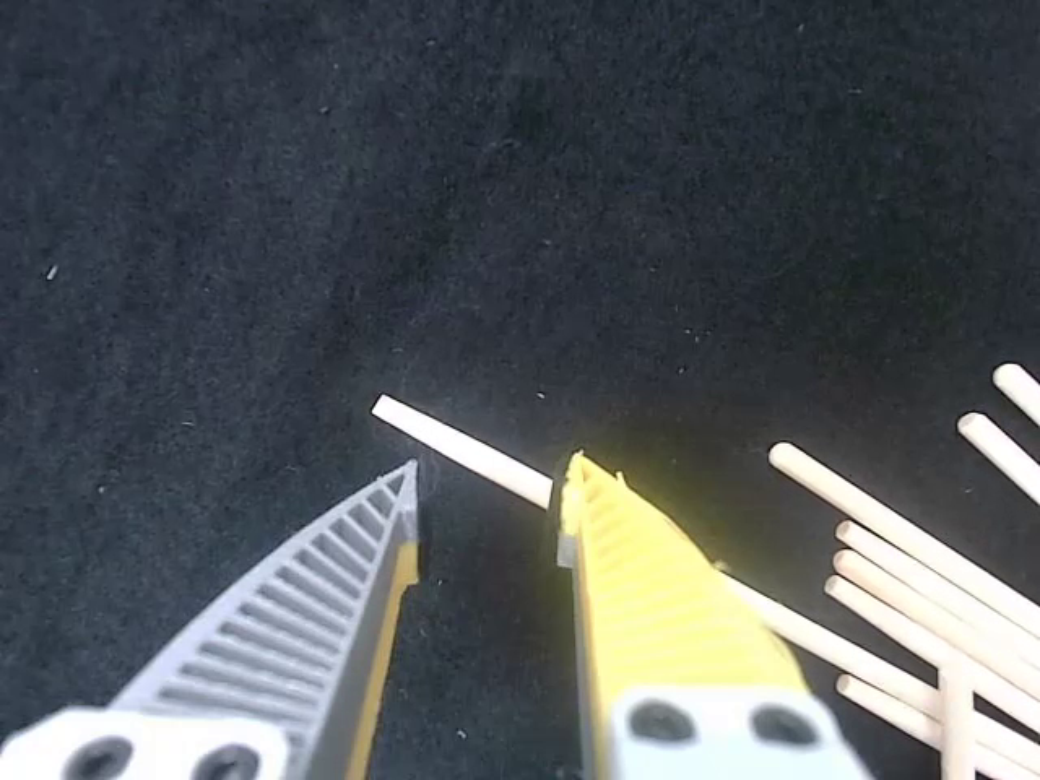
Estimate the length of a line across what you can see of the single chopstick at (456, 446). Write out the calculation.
Real size: about 4.0 cm
Edges: (374, 404), (550, 494)
Size in pixels = sqrt((550 - 374)^2 + (494 - 404)^2) = 198 px
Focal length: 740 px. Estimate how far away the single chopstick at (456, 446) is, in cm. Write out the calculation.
Distance from the camera = focal length * real size / size in pixels = 740 * 4.0 / 198 = 14.9 cm
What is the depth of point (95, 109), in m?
0.148
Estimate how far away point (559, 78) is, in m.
0.152
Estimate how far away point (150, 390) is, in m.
0.148
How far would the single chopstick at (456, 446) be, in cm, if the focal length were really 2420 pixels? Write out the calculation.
Distance from the camera = focal length * real size / size in pixels = 2420 * 4.0 / 198 = 48.9 cm
